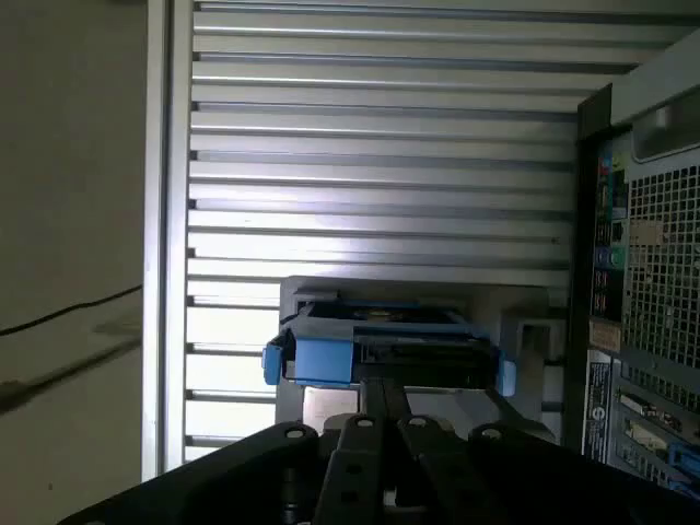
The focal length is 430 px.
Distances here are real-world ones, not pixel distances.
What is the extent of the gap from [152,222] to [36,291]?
1.028 meters

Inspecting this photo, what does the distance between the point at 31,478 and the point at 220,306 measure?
3.935ft

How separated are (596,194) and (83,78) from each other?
125.3cm

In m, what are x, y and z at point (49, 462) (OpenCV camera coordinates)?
(-0.798, 0.514, 1.133)

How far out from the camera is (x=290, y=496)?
10.8 cm

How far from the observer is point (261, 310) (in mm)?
354

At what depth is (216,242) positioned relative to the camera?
0.353m

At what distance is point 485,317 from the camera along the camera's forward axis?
13.71 inches

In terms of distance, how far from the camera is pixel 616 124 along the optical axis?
11.12 inches

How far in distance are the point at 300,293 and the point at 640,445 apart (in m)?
0.248

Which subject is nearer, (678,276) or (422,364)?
(422,364)

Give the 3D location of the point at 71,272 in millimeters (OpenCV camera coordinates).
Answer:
(-730, 13, 1120)

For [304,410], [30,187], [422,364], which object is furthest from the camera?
[30,187]

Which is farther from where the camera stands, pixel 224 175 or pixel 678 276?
pixel 224 175

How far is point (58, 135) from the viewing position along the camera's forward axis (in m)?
1.113

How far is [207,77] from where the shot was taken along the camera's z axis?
34.9 cm

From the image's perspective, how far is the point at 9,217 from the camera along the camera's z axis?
112.5 cm

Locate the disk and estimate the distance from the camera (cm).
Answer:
[382,356], 20.0 cm
